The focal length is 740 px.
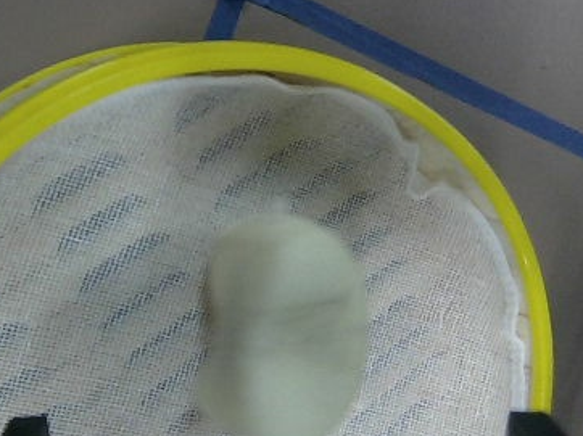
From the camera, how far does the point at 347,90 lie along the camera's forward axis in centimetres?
22.3

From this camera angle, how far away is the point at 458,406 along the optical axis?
0.898 feet

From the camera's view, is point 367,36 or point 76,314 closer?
point 76,314

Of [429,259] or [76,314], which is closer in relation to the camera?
[76,314]

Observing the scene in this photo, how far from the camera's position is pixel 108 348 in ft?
0.726

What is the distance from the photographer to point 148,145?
0.687 ft

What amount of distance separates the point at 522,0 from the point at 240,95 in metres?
0.159

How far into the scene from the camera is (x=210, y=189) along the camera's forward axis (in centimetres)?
22.7

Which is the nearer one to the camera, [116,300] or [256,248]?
[116,300]

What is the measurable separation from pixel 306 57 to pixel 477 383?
0.441ft

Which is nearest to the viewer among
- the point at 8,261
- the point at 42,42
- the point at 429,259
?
the point at 8,261

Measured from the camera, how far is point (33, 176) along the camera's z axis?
195 mm

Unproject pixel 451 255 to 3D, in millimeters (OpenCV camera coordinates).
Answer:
(54, 12, 262)

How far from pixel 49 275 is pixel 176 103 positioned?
0.199ft

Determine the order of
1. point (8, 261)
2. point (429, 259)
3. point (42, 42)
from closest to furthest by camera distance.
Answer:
1. point (8, 261)
2. point (42, 42)
3. point (429, 259)

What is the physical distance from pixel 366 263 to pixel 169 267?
0.070m

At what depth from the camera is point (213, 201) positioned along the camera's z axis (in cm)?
22.9

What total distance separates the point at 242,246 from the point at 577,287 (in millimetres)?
185

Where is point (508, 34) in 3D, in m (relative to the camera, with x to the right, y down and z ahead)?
(0.089, -0.076, 0.313)

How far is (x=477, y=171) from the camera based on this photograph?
24.0 cm

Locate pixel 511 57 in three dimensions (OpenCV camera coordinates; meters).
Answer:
(0.091, -0.067, 0.316)

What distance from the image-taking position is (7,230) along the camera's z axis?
0.648 feet

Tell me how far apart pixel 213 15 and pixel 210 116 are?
0.054m
